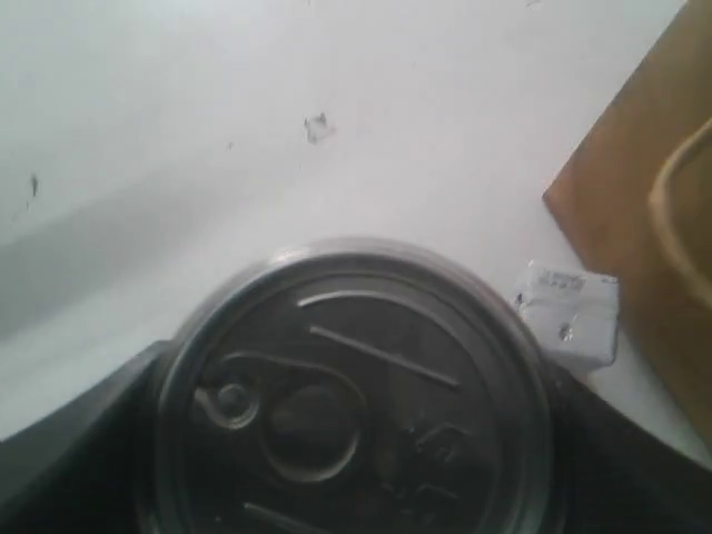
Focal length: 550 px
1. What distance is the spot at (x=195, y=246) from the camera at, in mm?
407mm
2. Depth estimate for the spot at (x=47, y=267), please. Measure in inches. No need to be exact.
16in
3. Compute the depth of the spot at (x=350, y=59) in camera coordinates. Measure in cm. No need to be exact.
46cm
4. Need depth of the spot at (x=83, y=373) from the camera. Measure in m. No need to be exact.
0.38m
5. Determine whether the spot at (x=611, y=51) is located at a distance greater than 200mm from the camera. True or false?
True
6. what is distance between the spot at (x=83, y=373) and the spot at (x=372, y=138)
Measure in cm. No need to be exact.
27cm
